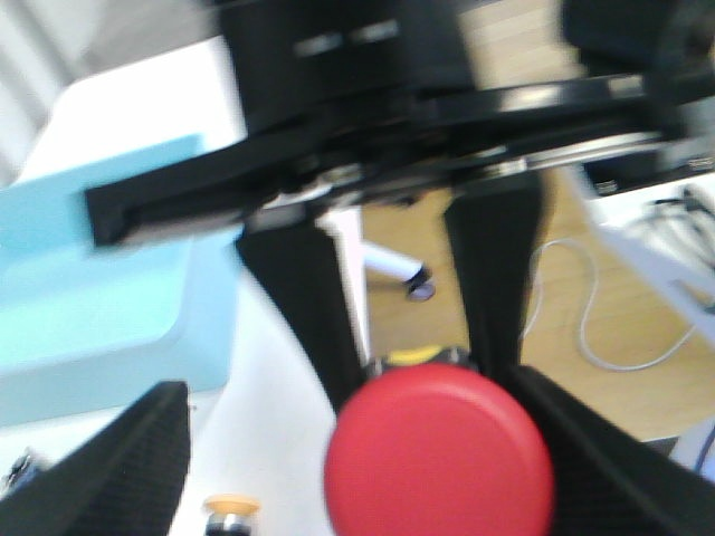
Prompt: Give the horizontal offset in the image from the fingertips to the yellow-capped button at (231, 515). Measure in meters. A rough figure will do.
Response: 0.07 meters to the left

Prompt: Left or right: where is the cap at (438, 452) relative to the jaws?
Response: right

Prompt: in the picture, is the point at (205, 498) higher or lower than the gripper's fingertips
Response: lower

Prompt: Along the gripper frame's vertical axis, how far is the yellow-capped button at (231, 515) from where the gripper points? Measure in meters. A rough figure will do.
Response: 0.19 meters down

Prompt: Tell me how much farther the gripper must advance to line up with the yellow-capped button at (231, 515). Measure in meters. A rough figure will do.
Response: 0.15 meters

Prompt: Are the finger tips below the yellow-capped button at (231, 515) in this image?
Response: no

